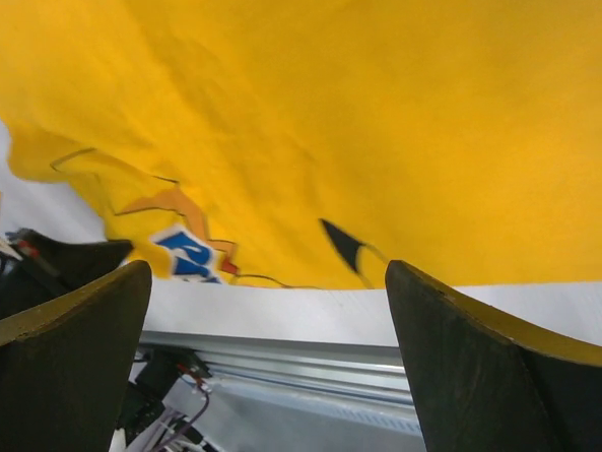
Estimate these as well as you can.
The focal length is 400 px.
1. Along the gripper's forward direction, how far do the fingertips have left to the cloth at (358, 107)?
10.3 cm
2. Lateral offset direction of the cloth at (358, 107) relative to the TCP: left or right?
right
